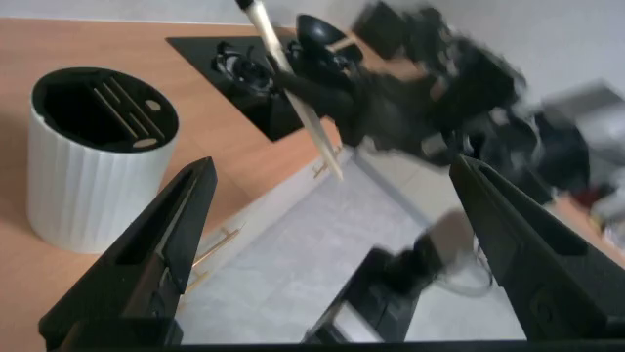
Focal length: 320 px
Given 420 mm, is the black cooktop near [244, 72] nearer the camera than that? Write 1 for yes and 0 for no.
0
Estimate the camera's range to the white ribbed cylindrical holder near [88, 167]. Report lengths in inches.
12.0 in
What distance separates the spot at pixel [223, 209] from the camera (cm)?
58.8 cm
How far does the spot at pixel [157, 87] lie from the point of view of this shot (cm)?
70.3 cm
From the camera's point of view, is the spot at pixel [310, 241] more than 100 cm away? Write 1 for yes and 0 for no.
1
